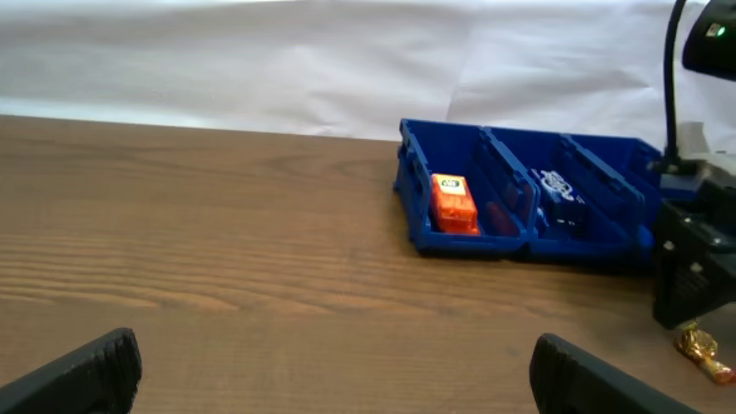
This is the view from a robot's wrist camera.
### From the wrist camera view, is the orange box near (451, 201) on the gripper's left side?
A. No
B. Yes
A.

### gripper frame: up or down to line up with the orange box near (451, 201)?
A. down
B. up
A.

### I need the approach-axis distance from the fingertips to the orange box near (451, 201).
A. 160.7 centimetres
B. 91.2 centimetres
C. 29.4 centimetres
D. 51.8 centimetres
C.

